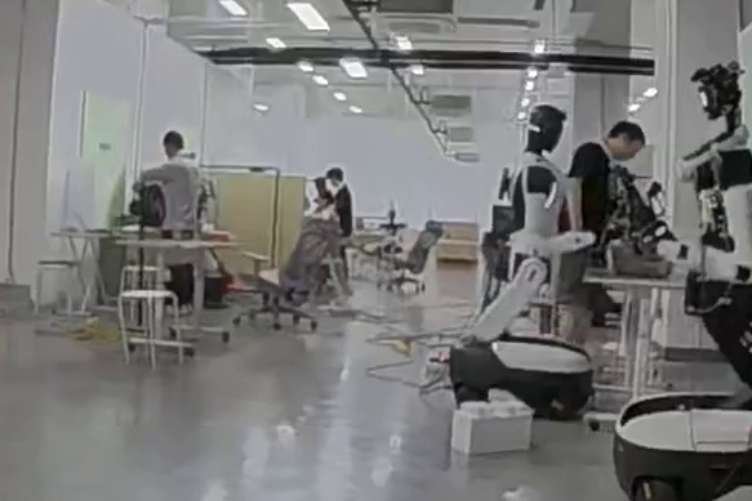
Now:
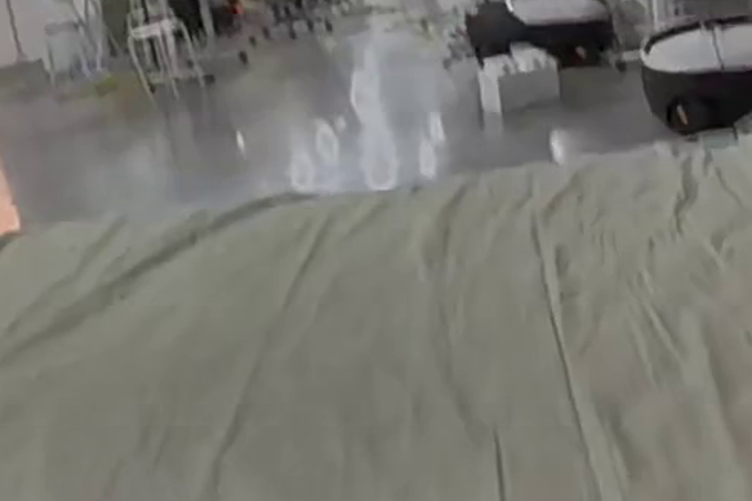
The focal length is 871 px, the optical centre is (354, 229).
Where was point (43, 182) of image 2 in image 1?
[3, 414]
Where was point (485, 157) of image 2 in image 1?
out of view
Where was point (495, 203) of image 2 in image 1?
out of view
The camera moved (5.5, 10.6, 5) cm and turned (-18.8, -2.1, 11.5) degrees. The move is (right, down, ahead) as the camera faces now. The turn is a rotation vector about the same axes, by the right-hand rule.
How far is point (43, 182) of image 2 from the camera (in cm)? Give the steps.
Match in image 1: (3, 414)
Lens distortion: too large to triangulate
Estimated depth ≈ 395.1 cm
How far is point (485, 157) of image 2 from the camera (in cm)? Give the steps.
Match in image 1: out of view, so can't triangulate
Estimated depth ≈ 305.7 cm
